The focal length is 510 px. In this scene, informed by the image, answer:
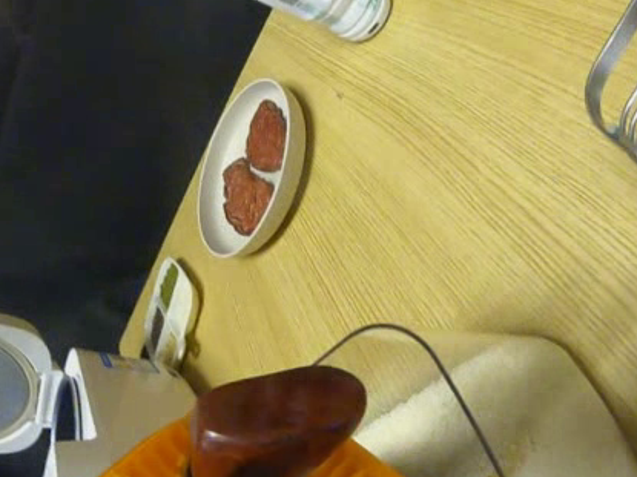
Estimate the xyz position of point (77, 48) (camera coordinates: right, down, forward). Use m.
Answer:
(-0.344, -0.312, 0.603)

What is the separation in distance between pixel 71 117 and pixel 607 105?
715 mm

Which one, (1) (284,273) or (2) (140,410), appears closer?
(2) (140,410)

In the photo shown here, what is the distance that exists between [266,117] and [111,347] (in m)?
0.803

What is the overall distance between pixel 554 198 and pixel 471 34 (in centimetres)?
15.0

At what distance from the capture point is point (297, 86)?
512mm

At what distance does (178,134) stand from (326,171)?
43.2 centimetres

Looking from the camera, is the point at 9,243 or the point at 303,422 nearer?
the point at 303,422

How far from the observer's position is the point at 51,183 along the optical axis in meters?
0.729

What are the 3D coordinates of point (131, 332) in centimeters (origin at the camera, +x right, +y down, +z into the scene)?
(-36.7, 22.0, 92.1)

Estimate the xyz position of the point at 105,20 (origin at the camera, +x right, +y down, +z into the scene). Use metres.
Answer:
(-0.298, -0.353, 0.592)

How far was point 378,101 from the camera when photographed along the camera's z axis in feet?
1.264

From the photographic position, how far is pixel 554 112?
24.4cm

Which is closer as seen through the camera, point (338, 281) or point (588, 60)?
point (588, 60)

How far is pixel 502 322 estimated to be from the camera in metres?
0.253

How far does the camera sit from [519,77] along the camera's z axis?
267mm

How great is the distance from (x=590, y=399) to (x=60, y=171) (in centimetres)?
79.2

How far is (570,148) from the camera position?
23.4 centimetres

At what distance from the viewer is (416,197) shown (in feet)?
1.086

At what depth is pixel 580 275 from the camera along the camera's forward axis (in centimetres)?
21.9

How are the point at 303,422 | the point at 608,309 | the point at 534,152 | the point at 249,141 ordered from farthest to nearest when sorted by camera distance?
the point at 249,141, the point at 534,152, the point at 608,309, the point at 303,422

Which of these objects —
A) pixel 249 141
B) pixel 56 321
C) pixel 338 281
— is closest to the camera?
pixel 338 281
